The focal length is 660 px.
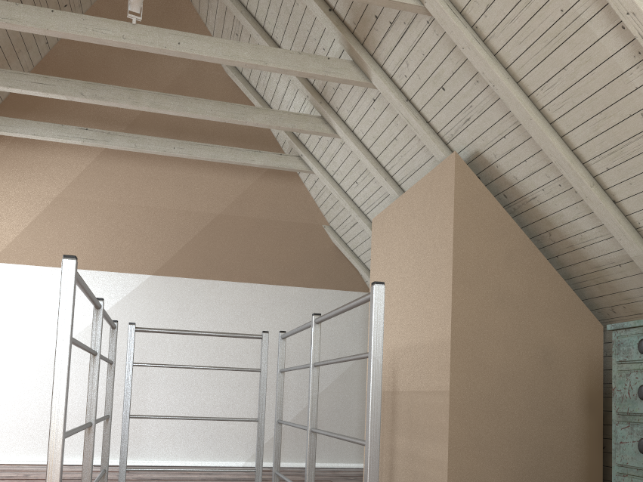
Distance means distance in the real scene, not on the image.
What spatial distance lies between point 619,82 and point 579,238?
2.55 feet

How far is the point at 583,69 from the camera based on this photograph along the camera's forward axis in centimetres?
215

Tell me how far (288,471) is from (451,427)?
78.5 inches

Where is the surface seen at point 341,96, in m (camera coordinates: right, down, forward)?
(0.10, -0.70, 3.40)

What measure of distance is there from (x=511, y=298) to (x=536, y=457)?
0.67 m

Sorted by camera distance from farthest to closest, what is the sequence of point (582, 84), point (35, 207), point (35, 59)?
point (35, 207) → point (35, 59) → point (582, 84)

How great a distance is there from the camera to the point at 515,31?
2266 millimetres

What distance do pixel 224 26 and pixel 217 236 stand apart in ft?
4.44

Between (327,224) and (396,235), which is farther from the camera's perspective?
(327,224)

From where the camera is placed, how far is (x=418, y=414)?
2.90 meters

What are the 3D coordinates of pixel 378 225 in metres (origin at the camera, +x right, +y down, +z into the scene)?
(0.32, -0.08, 3.78)

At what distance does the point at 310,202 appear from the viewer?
181 inches

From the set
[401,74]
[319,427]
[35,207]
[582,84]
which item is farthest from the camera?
[319,427]

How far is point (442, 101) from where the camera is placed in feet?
9.20

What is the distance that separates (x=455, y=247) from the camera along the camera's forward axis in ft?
9.00

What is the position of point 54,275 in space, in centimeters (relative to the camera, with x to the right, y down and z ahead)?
(-177, 23, 448)

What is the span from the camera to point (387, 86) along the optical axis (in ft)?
9.74

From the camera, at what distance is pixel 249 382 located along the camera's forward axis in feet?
15.1

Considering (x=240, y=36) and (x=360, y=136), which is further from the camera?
(x=240, y=36)

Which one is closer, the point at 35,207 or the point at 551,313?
the point at 551,313

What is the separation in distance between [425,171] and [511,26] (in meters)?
1.06

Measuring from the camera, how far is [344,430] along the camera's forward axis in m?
4.69
